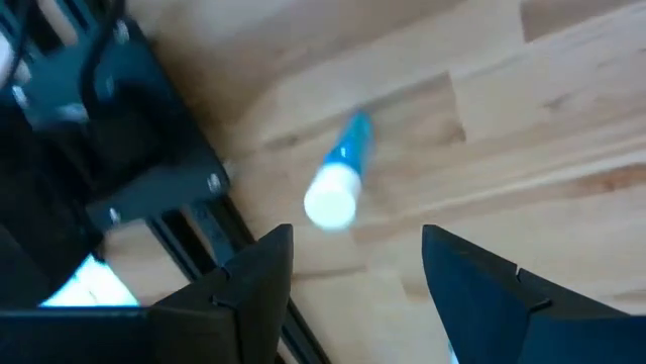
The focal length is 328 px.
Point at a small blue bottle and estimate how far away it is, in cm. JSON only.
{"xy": [338, 182], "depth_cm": 13.6}
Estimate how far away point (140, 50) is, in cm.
19.2
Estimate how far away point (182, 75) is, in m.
0.220
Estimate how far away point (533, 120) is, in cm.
18.7
